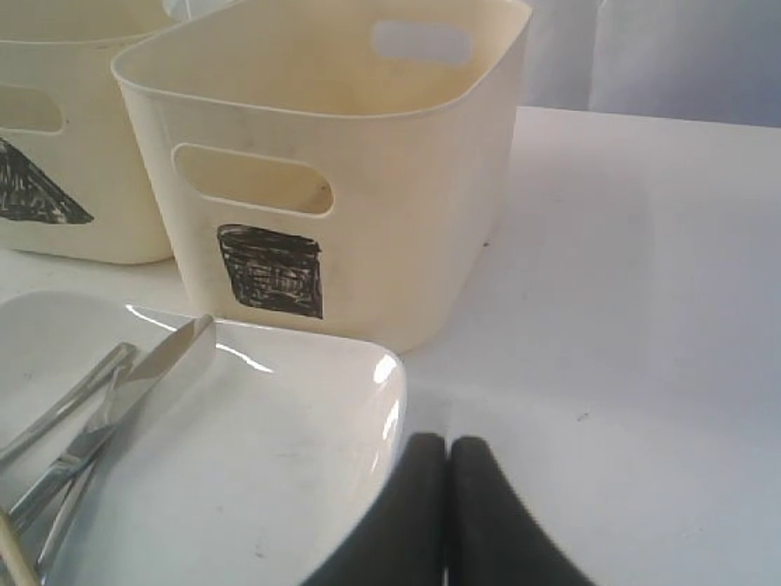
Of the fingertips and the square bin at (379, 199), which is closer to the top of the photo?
the square bin at (379, 199)
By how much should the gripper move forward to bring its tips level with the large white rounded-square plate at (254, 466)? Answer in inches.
6.8 in
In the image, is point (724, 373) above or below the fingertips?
above
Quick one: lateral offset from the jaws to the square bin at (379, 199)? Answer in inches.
1.1 in to the left
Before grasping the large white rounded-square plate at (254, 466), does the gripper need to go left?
yes
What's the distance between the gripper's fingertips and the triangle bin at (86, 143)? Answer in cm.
34.7 cm
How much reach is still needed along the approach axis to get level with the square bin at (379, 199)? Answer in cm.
21.0 cm
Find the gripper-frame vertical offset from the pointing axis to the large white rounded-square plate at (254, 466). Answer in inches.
4.5 in down
